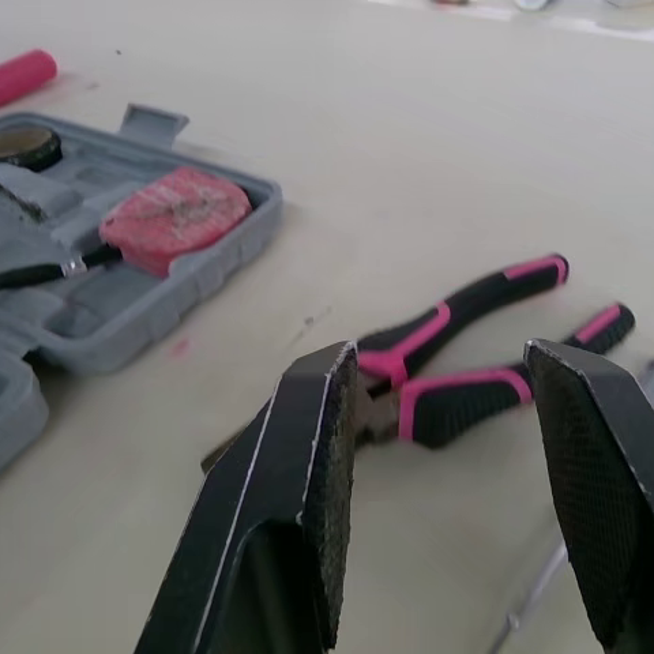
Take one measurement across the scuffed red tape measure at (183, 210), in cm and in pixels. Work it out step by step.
Actual span ≈ 5.9 cm
Edge pixels: (123, 253), (228, 180)
Apparent span = √((228 - 123)² + (253 - 180)²) = 128 px
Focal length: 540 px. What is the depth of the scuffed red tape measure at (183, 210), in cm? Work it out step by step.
Distance from the camera = focal length × actual span / apparent span = 540 × 5.9 / 128 = 24.9 cm
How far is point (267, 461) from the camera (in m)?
0.065
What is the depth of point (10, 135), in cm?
29.2
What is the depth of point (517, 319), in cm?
20.7
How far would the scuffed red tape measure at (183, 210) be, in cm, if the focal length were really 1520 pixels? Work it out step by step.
Distance from the camera = focal length × actual span / apparent span = 1520 × 5.9 / 128 = 70.1 cm
